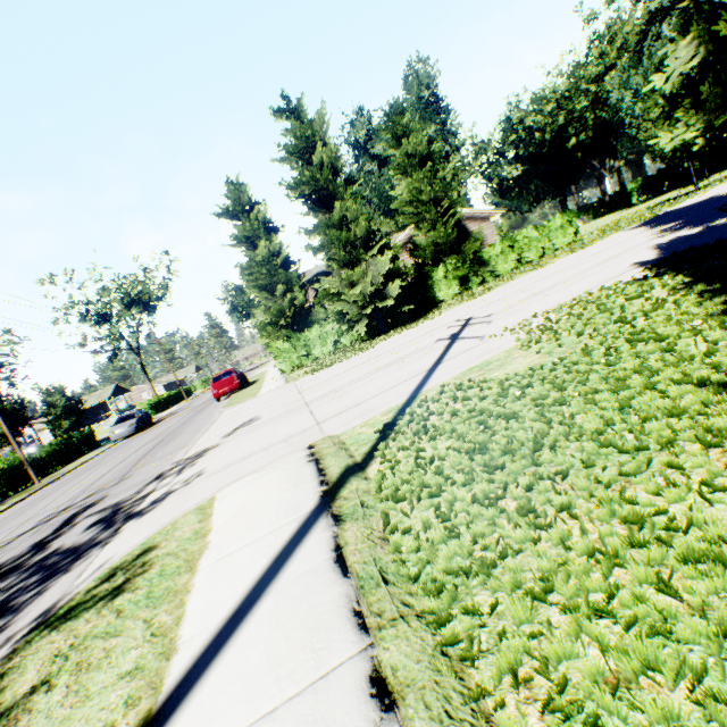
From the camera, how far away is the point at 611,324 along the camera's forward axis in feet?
16.8

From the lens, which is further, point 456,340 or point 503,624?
point 456,340

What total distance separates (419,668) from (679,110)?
12.8 metres

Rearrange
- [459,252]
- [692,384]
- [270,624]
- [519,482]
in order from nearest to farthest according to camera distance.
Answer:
[270,624] < [519,482] < [692,384] < [459,252]

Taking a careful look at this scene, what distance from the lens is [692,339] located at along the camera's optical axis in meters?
3.64

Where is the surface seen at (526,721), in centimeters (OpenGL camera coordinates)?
(57, -126, -127)

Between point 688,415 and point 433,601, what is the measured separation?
2.12 m

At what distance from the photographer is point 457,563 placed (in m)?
2.04

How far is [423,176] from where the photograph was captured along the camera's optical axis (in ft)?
71.4

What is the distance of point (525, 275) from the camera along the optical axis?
17.9m

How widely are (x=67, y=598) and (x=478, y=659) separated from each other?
13.9 feet

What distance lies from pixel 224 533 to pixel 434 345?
23.1 feet

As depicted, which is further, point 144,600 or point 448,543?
point 144,600

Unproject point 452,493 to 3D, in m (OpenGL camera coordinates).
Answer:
(0.66, -0.97, -2.71)

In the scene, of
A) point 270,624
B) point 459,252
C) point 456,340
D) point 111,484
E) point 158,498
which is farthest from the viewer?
point 459,252

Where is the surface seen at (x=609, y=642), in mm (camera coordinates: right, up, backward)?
(932, -1057, -1378)

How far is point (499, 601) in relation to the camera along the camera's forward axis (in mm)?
1785

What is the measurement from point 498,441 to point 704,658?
201cm

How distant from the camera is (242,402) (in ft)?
49.6

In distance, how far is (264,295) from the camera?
2252 centimetres

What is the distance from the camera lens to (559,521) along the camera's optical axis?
211cm

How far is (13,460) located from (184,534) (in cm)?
2432

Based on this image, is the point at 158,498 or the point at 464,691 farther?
the point at 158,498
